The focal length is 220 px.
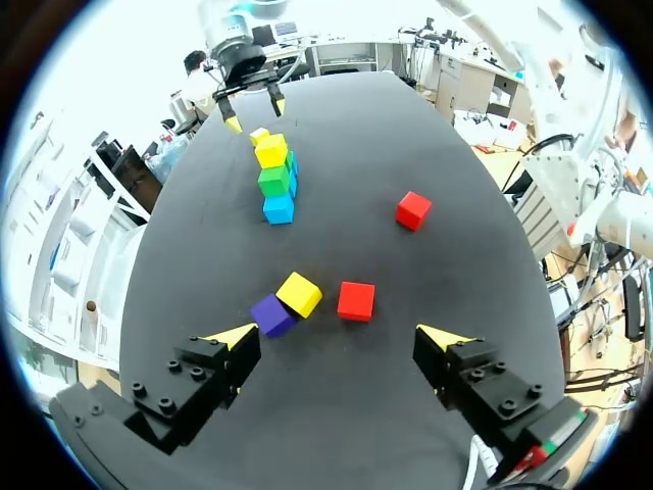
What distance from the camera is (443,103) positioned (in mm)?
1559

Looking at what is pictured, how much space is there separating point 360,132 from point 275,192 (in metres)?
0.229

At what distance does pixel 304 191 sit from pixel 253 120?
34.1cm

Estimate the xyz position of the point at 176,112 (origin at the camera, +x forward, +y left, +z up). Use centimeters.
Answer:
(169.5, 200.2, 171.4)

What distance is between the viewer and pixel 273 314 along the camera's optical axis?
188 mm

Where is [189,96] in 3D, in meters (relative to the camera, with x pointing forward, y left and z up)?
(1.244, 1.360, 1.421)

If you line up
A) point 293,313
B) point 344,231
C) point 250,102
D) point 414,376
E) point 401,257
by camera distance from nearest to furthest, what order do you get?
point 414,376
point 293,313
point 401,257
point 344,231
point 250,102

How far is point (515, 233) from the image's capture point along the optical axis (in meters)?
0.232

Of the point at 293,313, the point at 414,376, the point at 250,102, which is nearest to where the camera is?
the point at 414,376

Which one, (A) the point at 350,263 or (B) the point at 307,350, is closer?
(B) the point at 307,350

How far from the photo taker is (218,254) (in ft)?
0.863

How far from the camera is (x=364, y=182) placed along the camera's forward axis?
0.978 feet

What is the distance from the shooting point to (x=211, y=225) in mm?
292

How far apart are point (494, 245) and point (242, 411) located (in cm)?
36.2

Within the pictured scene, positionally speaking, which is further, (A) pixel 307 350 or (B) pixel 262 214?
(B) pixel 262 214

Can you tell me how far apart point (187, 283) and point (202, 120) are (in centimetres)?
226.4

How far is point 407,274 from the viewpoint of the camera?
225mm

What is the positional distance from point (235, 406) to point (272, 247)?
19.8cm

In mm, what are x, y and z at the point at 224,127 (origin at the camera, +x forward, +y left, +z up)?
(474, 313, 346)

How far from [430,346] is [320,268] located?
16.6 centimetres

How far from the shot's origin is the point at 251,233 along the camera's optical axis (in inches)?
10.78

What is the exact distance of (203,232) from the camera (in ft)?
0.941

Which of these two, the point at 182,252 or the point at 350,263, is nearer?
the point at 350,263
